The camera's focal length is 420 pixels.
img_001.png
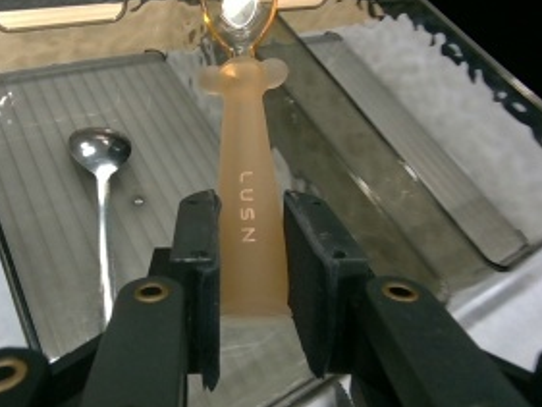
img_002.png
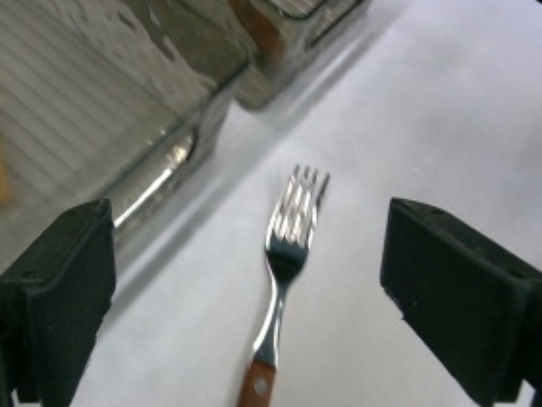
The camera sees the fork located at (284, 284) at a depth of 0.222 m.
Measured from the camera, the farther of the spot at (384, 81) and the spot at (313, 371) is the spot at (384, 81).
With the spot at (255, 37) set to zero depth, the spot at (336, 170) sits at 0.050 m.
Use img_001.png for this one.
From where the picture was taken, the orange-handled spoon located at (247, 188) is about 0.089 m away.
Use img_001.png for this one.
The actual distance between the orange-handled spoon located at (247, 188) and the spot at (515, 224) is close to 0.316 m.
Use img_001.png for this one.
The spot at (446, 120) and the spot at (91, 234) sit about 0.293 m from each other.
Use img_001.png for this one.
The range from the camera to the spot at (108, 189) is 0.237 m.
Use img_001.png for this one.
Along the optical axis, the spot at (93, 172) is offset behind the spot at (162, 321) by 0.175 m.
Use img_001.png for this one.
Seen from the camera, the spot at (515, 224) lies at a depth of 0.342 m.
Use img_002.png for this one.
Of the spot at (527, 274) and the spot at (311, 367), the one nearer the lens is the spot at (527, 274).
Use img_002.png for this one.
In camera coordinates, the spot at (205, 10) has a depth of 0.221 m.
